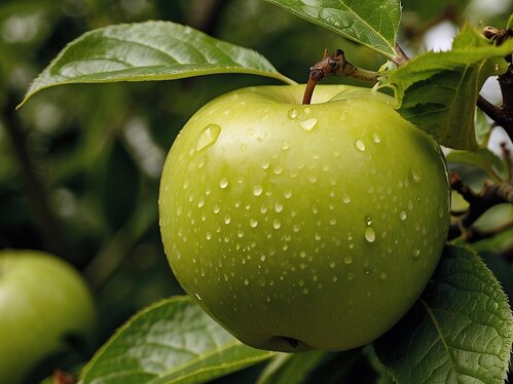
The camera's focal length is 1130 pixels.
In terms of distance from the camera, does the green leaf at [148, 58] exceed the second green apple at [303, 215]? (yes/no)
yes
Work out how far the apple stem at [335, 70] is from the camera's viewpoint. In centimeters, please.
It's roughly 30 centimeters from the lens.
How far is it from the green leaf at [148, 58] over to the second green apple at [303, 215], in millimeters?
approx 83 millimeters
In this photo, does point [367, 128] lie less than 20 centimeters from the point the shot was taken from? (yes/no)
no
